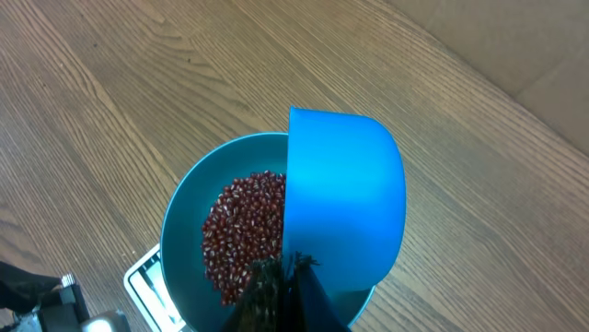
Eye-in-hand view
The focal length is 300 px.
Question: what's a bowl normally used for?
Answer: it's normally used for holding or serving food.

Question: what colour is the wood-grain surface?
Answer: brown

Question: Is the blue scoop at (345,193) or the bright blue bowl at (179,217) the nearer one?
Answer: blue scoop

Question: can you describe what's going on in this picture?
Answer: a round container holding a pile of small beans sits on a wood-grain surface, with a smooth curved piece held over part of it. dark gripper parts show at the bottom, and a flat pale device peeks out from beneath the container.

